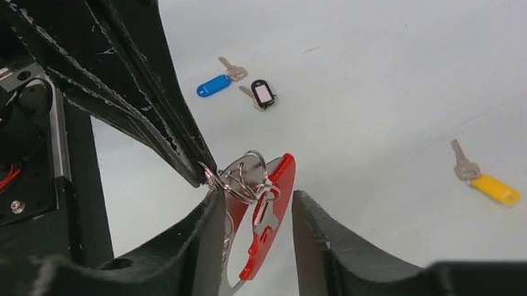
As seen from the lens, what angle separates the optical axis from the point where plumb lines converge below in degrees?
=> 32
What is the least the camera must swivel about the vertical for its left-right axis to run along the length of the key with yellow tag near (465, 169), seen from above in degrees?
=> 61
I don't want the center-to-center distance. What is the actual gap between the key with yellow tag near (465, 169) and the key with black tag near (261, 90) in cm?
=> 21.1
